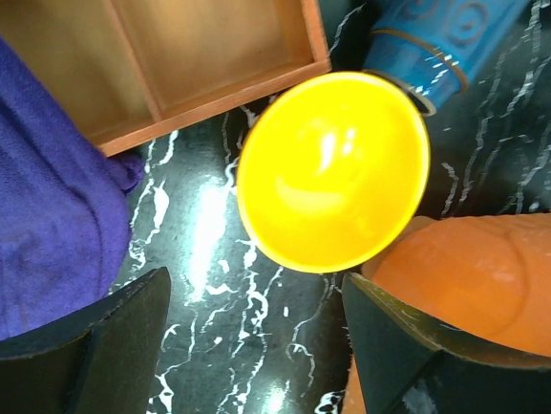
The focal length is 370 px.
Which of the image's two halves, left or right, should you print if you want the blue cup in the print?
Right.
Is the blue cup more or less of a hazard to an arm working on the left side of the view than to one on the right?
Less.
